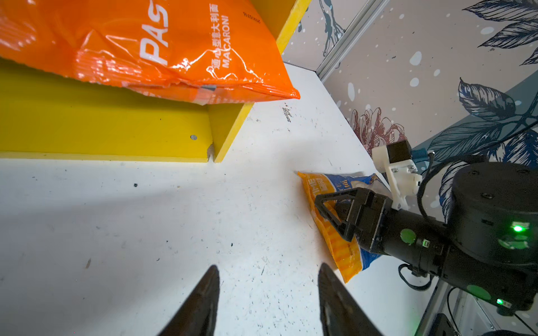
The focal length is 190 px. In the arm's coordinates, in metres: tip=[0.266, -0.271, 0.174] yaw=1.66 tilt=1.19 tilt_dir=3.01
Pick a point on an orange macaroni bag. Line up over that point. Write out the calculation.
Orange macaroni bag: at (174, 49)
Spot straight below the gripper: (192, 300)
Gap right in the picture ≈ -0.078 m
Gap up in the picture ≈ 0.117 m
Picture right, in the arm's axes = (cos(yaw), sin(yaw)) = (cos(1.66), sin(1.66)) = (-0.089, 0.996)
Picture up, in the arm's axes = (-sin(yaw), cos(yaw)) = (-0.996, -0.089)
Move = gap right × picture right + gap up × picture up = -0.078 × (-0.089, 0.996) + 0.117 × (-0.996, -0.089) = (-0.110, -0.088) m
New position = tip + move = (0.266, -0.271) + (-0.110, -0.088) = (0.156, -0.359) m
Distance to move = √((-0.110)² + (-0.088)²) = 0.141 m
Lined up already (within 0.02 m)? 0.141 ≥ 0.02, so no
